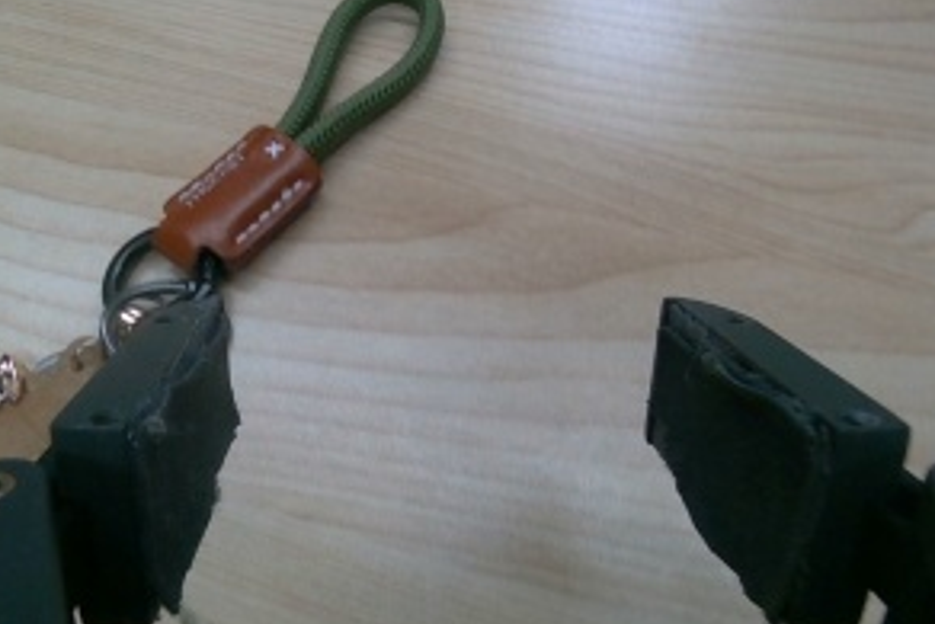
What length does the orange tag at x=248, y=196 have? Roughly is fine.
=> I'd put the orange tag at x=248, y=196 at 39 millimeters.
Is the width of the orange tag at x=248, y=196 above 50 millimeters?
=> No.
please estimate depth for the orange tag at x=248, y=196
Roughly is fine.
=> Somewhere near 157 millimeters.
